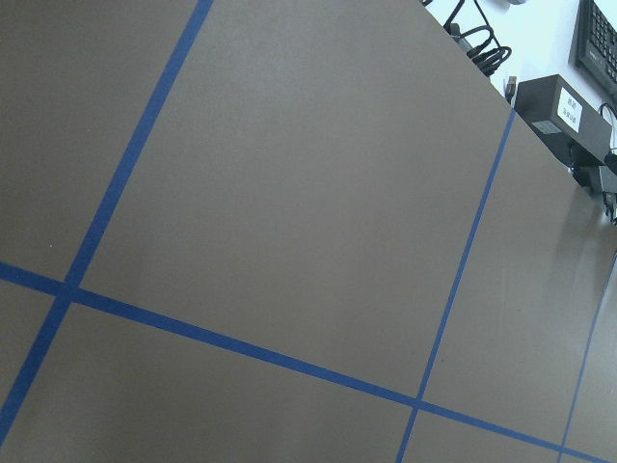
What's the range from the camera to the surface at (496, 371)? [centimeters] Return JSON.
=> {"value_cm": 61.2}
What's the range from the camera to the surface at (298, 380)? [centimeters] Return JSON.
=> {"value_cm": 41.8}
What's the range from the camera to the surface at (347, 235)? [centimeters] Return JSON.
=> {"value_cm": 44.2}
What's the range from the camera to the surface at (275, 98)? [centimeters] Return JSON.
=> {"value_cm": 38.6}
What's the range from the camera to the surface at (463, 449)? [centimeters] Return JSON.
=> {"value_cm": 57.6}
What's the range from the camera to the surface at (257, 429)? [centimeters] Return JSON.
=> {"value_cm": 39.5}
